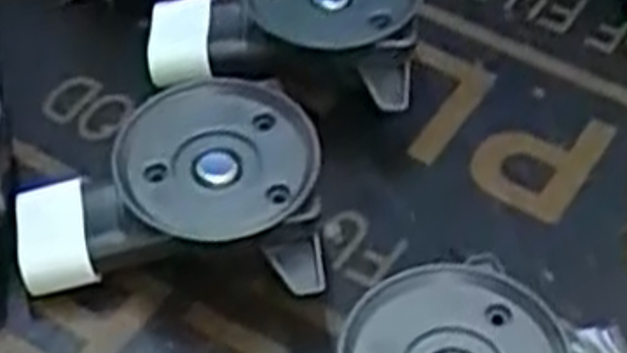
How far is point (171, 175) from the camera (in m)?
0.26
